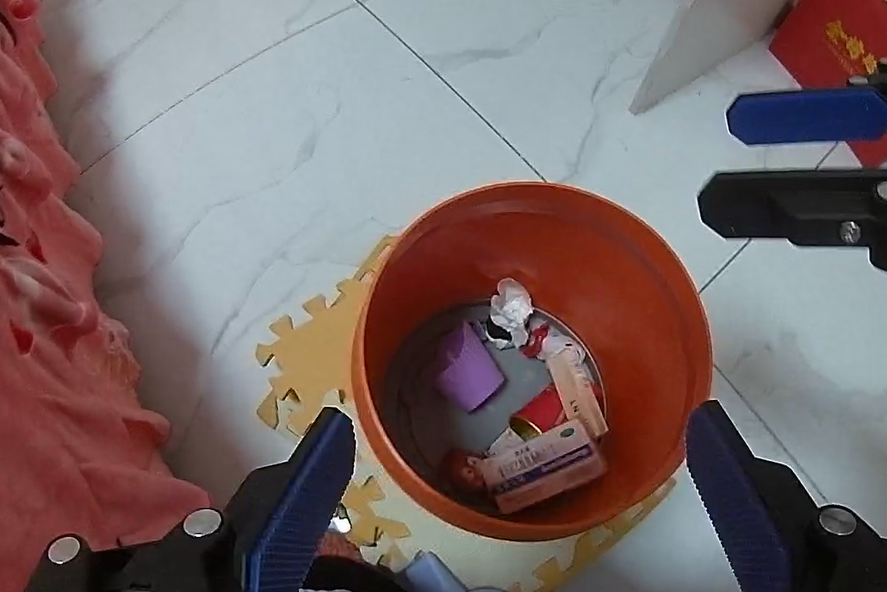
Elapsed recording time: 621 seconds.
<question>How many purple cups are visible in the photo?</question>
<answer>One purple cup</answer>
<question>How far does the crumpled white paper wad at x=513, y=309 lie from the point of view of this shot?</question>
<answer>53.0 cm</answer>
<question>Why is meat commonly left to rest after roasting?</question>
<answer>Resting allows the meat to retain more of its juices when it is carved.</answer>
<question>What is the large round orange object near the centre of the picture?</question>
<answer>An open bin</answer>
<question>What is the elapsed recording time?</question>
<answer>The elapsed recording time is 621 seconds.</answer>
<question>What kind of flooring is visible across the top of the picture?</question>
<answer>White marble-patterned tiles</answer>
